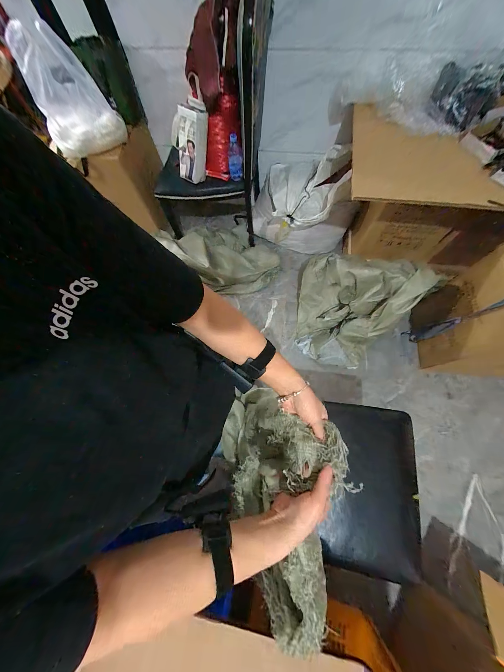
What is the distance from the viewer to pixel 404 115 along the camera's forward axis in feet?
2.956

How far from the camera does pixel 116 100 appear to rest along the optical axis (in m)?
1.227

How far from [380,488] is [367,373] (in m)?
0.606

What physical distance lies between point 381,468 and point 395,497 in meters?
0.081

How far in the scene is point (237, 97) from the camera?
820 mm

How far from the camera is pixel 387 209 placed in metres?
1.097

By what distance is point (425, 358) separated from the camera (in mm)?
1199

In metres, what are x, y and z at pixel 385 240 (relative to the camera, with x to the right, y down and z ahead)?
(0.741, -0.533, 1.232)

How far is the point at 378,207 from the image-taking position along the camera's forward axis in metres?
1.142

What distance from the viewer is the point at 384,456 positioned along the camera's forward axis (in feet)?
2.459

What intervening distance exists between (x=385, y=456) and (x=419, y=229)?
1.098 m

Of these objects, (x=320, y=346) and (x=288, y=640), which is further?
(x=320, y=346)

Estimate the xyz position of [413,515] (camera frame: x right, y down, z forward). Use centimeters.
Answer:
(48.7, 54.2, 67.0)

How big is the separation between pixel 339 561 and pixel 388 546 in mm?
148

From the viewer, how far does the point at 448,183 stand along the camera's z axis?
109.4 cm

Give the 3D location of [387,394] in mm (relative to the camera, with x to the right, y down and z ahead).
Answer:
(727, 315, 1188)

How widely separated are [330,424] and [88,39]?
1923mm

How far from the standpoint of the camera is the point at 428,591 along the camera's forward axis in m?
0.826

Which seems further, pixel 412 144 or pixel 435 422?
pixel 435 422

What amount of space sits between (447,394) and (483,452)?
0.957ft

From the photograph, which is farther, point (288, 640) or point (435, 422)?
point (435, 422)
